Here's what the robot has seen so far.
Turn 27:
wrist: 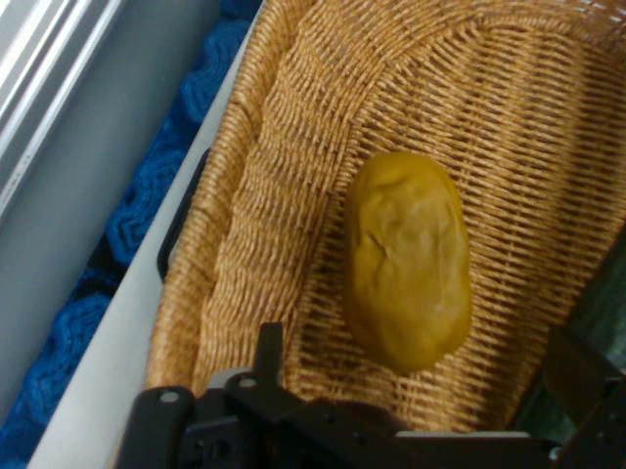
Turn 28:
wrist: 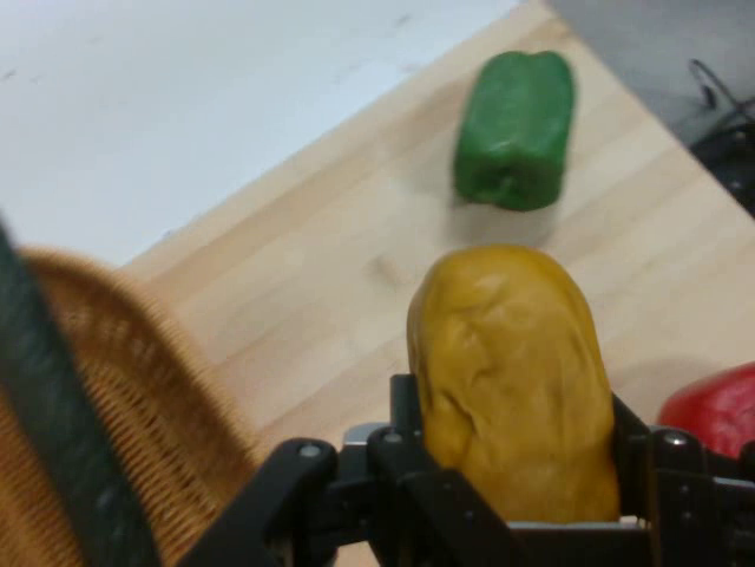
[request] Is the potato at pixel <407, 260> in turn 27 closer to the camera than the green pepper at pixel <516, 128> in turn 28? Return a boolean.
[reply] True
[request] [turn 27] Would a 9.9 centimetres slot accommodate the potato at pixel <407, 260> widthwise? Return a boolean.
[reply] True
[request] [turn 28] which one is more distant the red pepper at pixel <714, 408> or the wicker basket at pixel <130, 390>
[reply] The wicker basket.
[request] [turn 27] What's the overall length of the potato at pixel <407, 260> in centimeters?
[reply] 9.2 centimetres.
